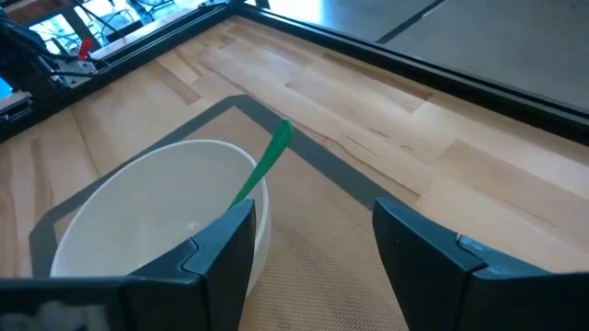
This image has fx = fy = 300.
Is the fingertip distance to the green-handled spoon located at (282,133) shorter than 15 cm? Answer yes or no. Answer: Yes
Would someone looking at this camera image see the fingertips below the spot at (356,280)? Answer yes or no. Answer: No
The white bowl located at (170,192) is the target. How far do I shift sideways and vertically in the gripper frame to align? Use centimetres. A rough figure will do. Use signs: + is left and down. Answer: [+11, +6]
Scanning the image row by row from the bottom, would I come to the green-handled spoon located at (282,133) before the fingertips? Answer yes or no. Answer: No
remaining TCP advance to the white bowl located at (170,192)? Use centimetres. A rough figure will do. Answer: 13
